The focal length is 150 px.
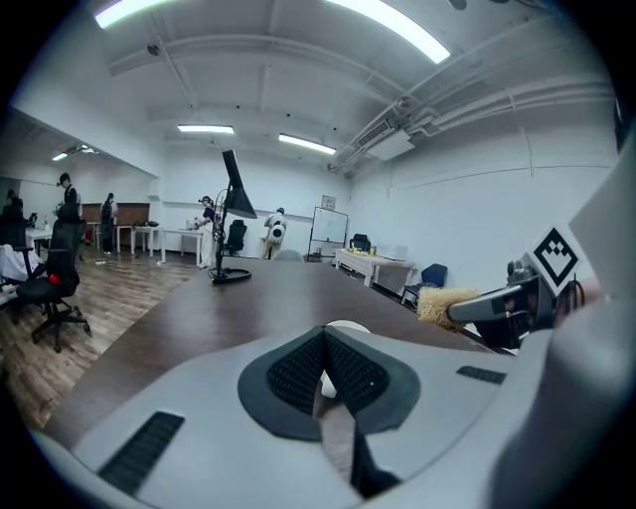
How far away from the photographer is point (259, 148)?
3513 millimetres

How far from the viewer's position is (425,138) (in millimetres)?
2069

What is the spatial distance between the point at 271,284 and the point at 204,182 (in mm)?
4464

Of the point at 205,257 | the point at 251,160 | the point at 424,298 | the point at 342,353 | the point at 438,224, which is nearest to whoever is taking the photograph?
the point at 342,353

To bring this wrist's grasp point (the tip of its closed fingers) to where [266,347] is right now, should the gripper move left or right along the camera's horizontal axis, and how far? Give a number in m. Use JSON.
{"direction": "left", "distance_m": 0.037}

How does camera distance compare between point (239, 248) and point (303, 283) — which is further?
point (239, 248)

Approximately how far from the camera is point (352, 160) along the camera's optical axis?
3.529m

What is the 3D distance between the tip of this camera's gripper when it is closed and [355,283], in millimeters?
697

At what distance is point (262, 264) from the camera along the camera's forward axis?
93.3cm

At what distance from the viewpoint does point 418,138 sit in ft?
6.775

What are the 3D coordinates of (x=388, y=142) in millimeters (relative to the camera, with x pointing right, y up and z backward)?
(1279, 2028, -2252)

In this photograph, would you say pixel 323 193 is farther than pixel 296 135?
Yes

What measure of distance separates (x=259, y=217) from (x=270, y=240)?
1260mm

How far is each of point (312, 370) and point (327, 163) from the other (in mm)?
4893

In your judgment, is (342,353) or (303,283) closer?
(342,353)

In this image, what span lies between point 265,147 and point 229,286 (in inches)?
173.84

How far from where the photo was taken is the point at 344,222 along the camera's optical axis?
4.530 m

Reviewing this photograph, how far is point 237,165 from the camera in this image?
49.6cm

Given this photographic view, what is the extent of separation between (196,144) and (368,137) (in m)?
4.441

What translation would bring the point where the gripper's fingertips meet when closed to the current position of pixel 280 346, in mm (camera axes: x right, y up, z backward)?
(-30, 0, 34)

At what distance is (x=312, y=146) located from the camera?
2816mm

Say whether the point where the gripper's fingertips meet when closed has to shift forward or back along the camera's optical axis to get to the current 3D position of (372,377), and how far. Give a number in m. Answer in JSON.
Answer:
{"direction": "back", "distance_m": 0.054}

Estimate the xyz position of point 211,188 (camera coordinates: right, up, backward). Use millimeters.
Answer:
(-2934, 1748, -3387)

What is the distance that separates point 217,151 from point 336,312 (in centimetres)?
502.7

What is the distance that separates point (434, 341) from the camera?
0.303 m

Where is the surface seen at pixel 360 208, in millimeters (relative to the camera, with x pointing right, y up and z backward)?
(1186, 1263, -4101)

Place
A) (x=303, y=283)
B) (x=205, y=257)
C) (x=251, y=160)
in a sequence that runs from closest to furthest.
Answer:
(x=303, y=283) < (x=205, y=257) < (x=251, y=160)
